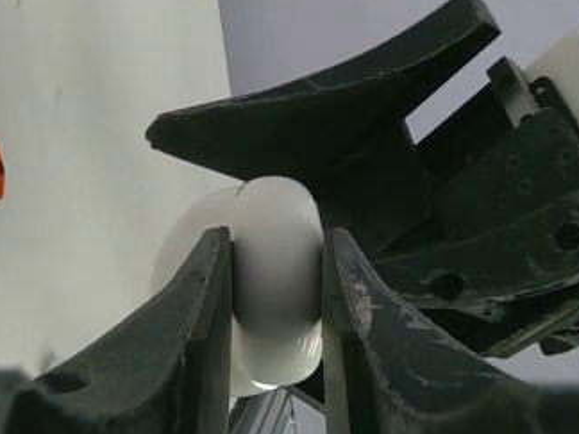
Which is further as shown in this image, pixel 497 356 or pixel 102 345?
pixel 497 356

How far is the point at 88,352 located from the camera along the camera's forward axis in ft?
0.280

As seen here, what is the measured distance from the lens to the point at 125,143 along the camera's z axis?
1.575ft

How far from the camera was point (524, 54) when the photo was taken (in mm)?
734

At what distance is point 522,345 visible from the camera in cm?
19.9

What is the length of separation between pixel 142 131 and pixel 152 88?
0.044 m

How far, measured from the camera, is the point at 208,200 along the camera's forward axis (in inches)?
6.65

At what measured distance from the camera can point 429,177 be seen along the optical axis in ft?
0.807

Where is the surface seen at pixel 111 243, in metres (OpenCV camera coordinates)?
(-0.115, 0.017, 0.452)

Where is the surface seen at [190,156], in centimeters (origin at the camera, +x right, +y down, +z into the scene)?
(-3.5, -2.2, 24.5)

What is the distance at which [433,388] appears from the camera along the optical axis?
73 mm

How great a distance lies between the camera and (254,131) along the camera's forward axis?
0.792 feet

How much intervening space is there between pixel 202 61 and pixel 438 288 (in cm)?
51.9

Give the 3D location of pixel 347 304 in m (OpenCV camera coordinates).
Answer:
(0.008, 0.012, 0.102)

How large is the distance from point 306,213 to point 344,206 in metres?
0.115

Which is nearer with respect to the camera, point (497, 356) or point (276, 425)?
point (497, 356)

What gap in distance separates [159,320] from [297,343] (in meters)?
0.055

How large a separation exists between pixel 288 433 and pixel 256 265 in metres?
0.760

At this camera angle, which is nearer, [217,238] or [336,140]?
[217,238]

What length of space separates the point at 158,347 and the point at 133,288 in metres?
0.404

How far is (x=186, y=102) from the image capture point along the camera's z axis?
608mm

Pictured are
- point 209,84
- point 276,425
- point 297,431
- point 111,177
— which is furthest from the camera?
point 297,431

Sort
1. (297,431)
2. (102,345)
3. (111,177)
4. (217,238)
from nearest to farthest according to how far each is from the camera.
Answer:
(102,345), (217,238), (111,177), (297,431)
